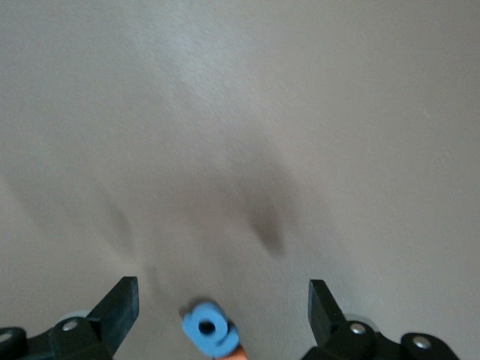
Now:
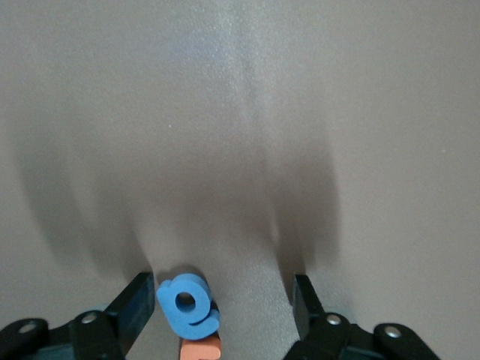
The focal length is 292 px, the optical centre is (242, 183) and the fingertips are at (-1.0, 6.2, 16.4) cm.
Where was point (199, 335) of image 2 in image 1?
[225, 350]
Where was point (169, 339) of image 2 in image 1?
out of view
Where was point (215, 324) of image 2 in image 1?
[235, 338]
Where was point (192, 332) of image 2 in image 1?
[218, 350]
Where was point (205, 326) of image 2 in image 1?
[228, 342]
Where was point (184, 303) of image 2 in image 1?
[206, 329]
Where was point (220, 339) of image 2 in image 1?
[243, 348]
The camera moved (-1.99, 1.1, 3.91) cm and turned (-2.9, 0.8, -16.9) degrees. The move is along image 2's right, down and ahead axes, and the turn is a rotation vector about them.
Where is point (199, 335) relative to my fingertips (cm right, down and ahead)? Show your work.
Same point in image 1: (225, 350)
Lens distortion: small
With the camera's turn undone = (225, 350) rotated by (2.9, -0.8, 16.9) degrees = (177, 319)
Parallax in x = 177 - 199 = -22 px
Pixels from centre = 177 - 242 = -65 px
Depth = (focal length * move right - pixels from centre * move ahead) / parallax = (292 * (-1.99) - (-65) * 3.91) / (-22) = (-581.08 - (-254.15)) / (-22) = -326.93 / (-22) = 14.9 cm
Right of the camera = (x - centre x) * depth / focal length = (199 - 242) * 14.9 / 292 = -2.2 cm
Down from the camera = (y - centre y) * depth / focal length = (335 - 183) * 14.9 / 292 = 7.8 cm
Offset = (right, down, depth) - fingertips = (-2.2, 7.8, 14.9) - (-1.0, 6.2, 16.4) = (-1.2, 1.6, -1.5) cm
Between the fingers? maybe
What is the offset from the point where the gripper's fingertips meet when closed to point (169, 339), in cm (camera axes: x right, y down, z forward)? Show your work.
Same point in image 1: out of view, so can't triangulate
Estimated depth: about 15.4 cm
Right of the camera = (x - centre x) * depth / focal length = (169 - 242) * 15.4 / 292 = -3.9 cm
Down from the camera = (y - centre y) * depth / focal length = (339 - 183) * 15.4 / 292 = 8.2 cm
Offset = (right, down, depth) - fingertips = (-3.9, 8.2, 15.4) - (-1.0, 6.2, 16.4) = (-2.9, 2.0, -1.0) cm
Between the fingers? no
